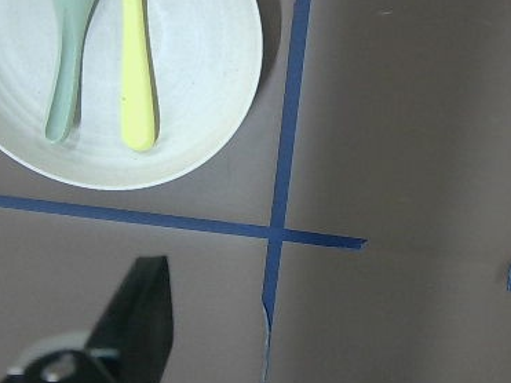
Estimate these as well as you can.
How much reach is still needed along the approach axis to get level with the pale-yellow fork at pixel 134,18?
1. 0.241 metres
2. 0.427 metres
1
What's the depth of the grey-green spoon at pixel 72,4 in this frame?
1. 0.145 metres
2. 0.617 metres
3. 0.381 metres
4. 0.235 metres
3
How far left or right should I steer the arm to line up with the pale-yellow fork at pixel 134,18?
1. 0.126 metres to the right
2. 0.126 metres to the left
2
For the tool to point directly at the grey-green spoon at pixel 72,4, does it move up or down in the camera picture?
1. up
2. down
1
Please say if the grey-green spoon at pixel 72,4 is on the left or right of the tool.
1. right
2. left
2
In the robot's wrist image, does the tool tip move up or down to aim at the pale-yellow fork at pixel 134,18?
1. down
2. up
2
